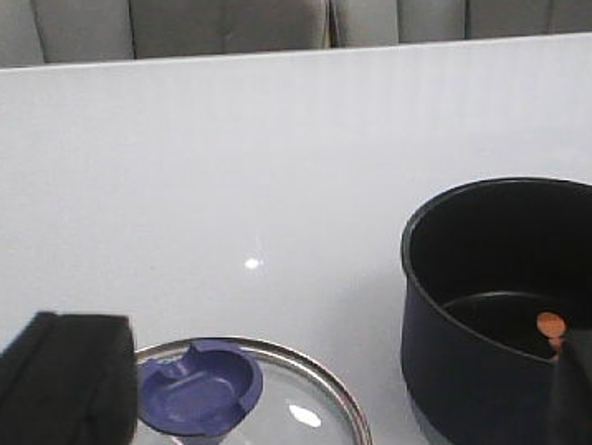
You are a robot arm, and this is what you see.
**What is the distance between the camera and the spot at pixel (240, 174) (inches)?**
27 in.

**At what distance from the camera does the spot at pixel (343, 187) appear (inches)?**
26 in.

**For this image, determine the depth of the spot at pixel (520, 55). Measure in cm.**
91 cm.

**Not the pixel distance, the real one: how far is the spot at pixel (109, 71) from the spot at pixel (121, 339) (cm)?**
79 cm.

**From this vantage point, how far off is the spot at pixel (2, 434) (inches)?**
3 in.

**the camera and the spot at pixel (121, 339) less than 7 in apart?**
Yes.

